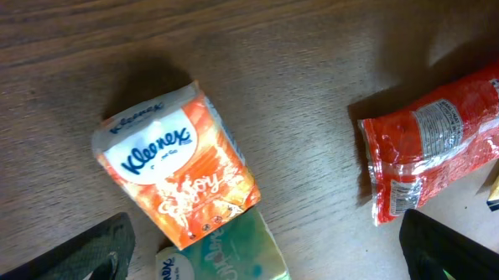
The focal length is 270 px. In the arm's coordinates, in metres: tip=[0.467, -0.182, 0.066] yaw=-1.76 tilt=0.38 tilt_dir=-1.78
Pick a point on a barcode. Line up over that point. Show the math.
Barcode: pixel (405, 194)
Going straight down, the gripper lands at: (232, 157)
Offset right in the picture ≈ 0.135 m
Offset up in the picture ≈ -0.065 m
Picture right, in the arm's axes = (cos(yaw), sin(yaw)) = (cos(-1.76), sin(-1.76)) = (-0.188, -0.982)
Picture up, in the arm's axes = (-sin(yaw), cos(yaw)) = (0.982, -0.188)
Move = offset right × picture right + offset up × picture up = 0.135 × (-0.188, -0.982) + (-0.065) × (0.982, -0.188) = (-0.089, -0.120) m
Target = tip + move = (0.467, -0.182) + (-0.089, -0.120) = (0.378, -0.302) m
Distance to move = √((-0.089)² + (-0.120)²) = 0.149 m
Already lined up (within 0.02 m)? 0.149 ≥ 0.02, so no
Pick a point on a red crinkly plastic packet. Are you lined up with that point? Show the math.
Red crinkly plastic packet: pixel (433, 141)
Going straight down, the gripper lands at: (232, 157)
Offset right in the picture ≈ 0.140 m
Offset up in the picture ≈ -0.016 m, after correcting for the viewing angle (in raw pixels, the point is above the landing spot)
Picture right, in the arm's axes = (cos(yaw), sin(yaw)) = (cos(-1.76), sin(-1.76)) = (-0.188, -0.982)
Picture up, in the arm's axes = (-sin(yaw), cos(yaw)) = (0.982, -0.188)
Move = offset right × picture right + offset up × picture up = 0.140 × (-0.188, -0.982) + (-0.016) × (0.982, -0.188) = (-0.042, -0.134) m
Target = tip + move = (0.467, -0.182) + (-0.042, -0.134) = (0.425, -0.316) m
Distance to move = √((-0.042)² + (-0.134)²) = 0.140 m
Lined up (within 0.02 m)? 0.140 ≥ 0.02, so no
